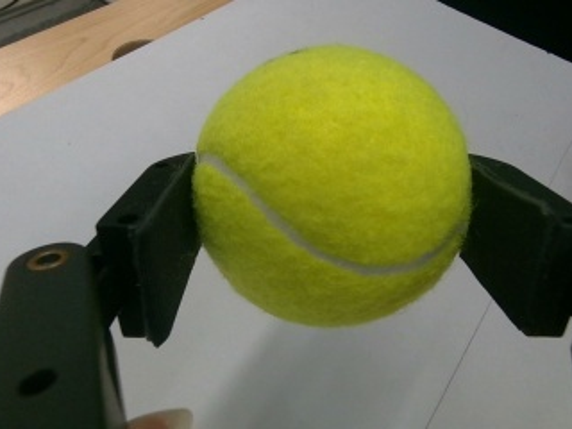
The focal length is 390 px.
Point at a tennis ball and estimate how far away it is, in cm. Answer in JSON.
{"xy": [333, 183], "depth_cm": 7.9}
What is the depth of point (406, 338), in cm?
19.1
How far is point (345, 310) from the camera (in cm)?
9.0
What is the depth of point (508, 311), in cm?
9.1
